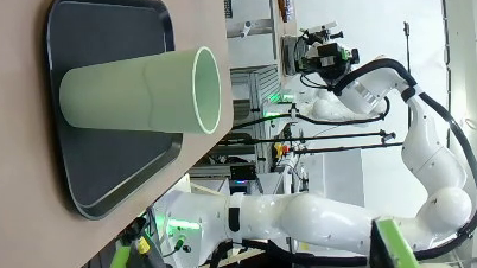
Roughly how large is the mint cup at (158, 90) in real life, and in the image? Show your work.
Physical span ≈ 17.6 cm
Opposite edges: (59, 90), (221, 90)
Span in the image = 221 - 59 = 162 px
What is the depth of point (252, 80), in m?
2.817
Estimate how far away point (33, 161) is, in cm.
37.5
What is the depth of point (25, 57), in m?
0.371
